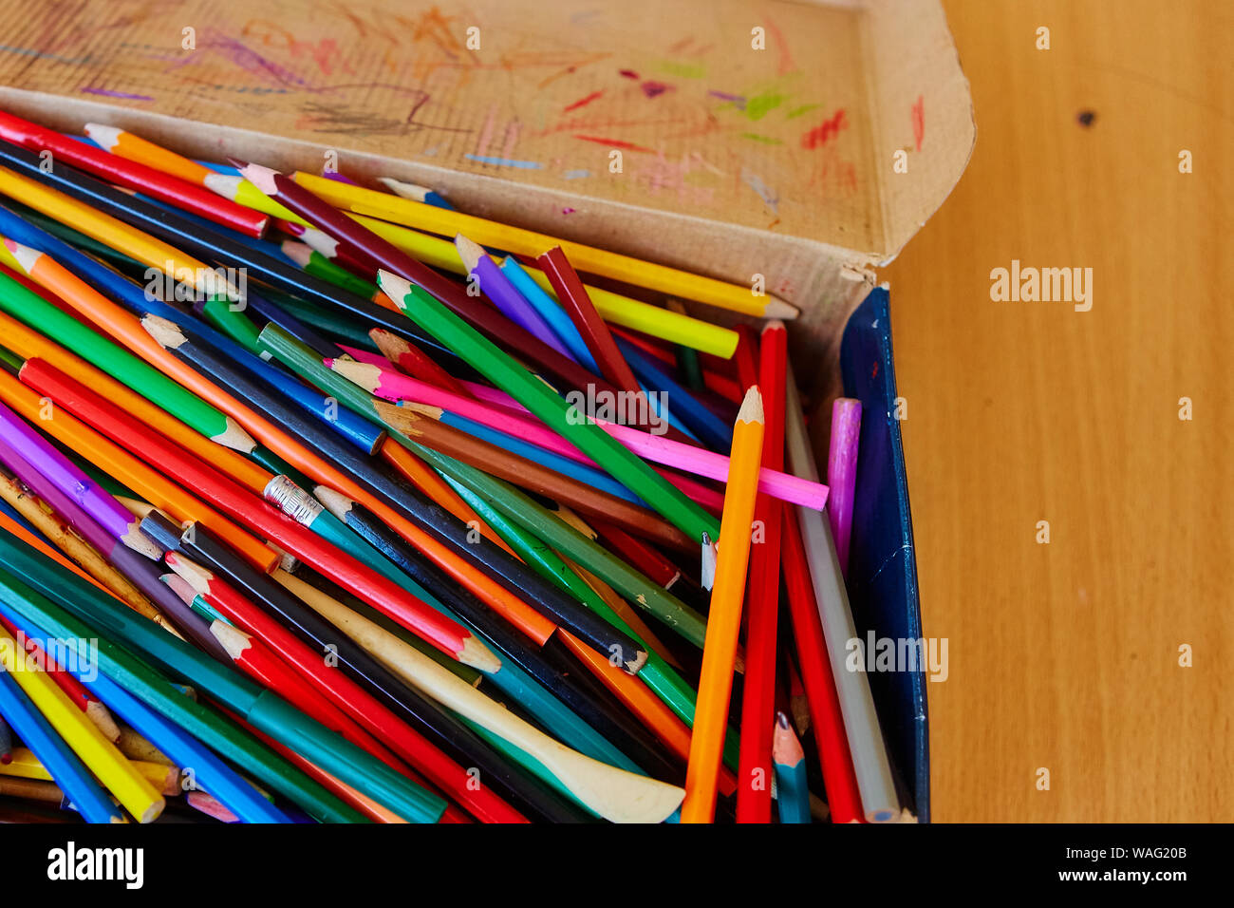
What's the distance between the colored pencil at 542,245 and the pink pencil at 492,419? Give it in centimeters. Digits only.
6.2

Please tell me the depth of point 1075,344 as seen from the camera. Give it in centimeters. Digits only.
35.6

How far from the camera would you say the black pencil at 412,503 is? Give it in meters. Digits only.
0.310

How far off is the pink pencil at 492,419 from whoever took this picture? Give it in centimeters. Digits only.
31.5

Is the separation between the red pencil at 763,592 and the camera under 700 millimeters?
Yes.

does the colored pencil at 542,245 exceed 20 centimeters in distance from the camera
Yes.

